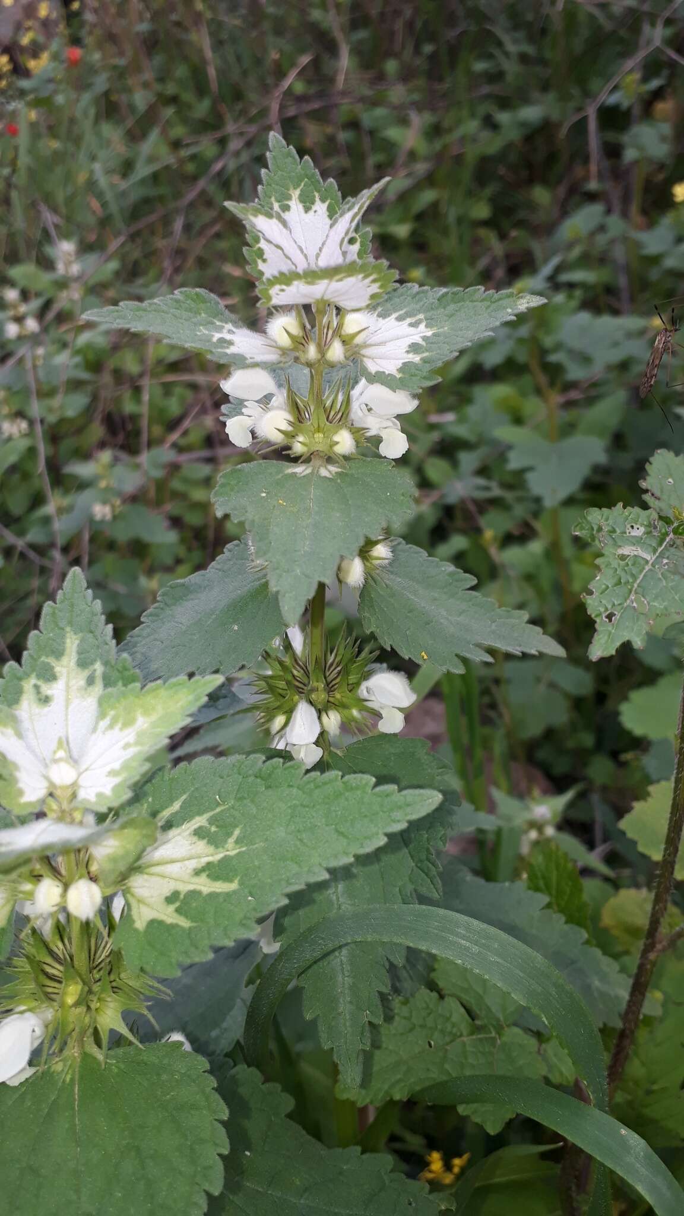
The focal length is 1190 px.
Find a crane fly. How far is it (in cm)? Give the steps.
Position in the image: (658, 358)
Opposite edges: (670, 428), (672, 309)
Span in pixels = √((672 − 670)² + (428 − 309)²) = 119 px
Actual span ≈ 2.7 cm
Distance = focal length × actual span / span in pixels = 1190 × 2.7 / 119 = 27.0 cm
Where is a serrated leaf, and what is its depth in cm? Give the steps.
Position in the image: (364, 887)
Opposite edges: (342, 1079), (412, 741)
Span in pixels = √((412 − 342)² + (1079 − 741)²) = 345 px
Actual span ≈ 7.4 cm
Distance = focal length × actual span / span in pixels = 1190 × 7.4 / 345 = 25.5 cm
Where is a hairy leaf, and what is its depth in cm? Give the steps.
Position in the image: (442, 613)
Opposite edges: (364, 586), (561, 654)
Span in pixels = √((561 − 364)² + (654 − 586)²) = 208 px
Actual span ≈ 4.5 cm
Distance = focal length × actual span / span in pixels = 1190 × 4.5 / 208 = 25.7 cm
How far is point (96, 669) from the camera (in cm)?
21.6
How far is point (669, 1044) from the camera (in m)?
0.315
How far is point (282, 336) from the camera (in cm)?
24.4
